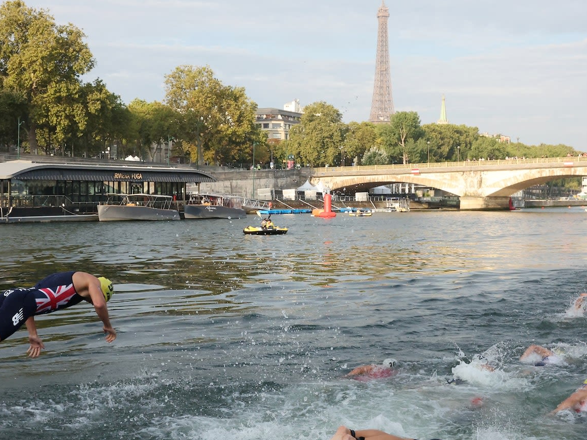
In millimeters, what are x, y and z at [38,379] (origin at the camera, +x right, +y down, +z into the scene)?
(-4085, 2551, 11817)

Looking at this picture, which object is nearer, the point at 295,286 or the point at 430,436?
the point at 430,436

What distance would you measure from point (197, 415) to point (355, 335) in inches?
241

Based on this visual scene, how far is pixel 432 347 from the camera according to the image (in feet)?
47.9

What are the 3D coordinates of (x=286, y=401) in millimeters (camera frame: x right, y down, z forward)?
(-104, 2663, 10908)

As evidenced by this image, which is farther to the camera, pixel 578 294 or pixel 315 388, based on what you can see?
pixel 578 294

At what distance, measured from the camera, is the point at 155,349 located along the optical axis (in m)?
14.1

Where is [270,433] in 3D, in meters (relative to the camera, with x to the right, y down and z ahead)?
(-0.30, 2.75, 9.61)

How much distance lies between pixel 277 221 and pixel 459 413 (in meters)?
66.9

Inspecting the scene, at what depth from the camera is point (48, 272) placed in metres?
26.6

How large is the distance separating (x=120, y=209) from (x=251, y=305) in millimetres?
52759

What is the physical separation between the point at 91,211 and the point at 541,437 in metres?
66.4

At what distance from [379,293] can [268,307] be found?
173 inches

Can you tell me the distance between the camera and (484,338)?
51.0ft

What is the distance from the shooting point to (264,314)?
18.3 metres

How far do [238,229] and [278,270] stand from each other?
3060 centimetres

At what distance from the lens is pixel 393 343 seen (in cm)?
1499

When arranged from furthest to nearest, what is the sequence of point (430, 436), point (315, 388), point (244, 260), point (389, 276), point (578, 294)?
1. point (244, 260)
2. point (389, 276)
3. point (578, 294)
4. point (315, 388)
5. point (430, 436)

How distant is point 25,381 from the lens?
1167 cm

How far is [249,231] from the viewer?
165 feet

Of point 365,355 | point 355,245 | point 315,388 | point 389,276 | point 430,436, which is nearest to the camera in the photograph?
point 430,436

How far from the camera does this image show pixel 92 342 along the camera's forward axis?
14.7 metres

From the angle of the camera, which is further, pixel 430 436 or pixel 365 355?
pixel 365 355
